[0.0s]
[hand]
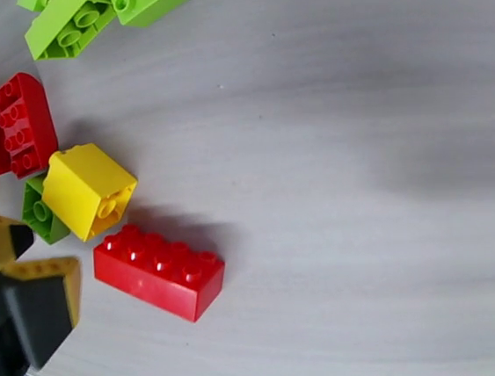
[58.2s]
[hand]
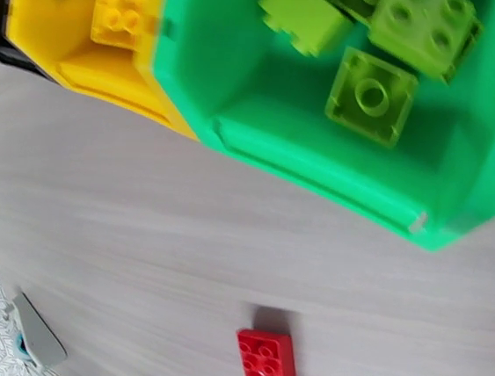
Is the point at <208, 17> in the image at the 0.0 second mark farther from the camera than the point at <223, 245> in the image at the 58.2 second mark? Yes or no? no
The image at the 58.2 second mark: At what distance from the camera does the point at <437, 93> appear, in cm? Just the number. 14.5
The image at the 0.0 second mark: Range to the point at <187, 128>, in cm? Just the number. 17.5
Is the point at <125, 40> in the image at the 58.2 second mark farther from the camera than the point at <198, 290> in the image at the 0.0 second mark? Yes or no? yes
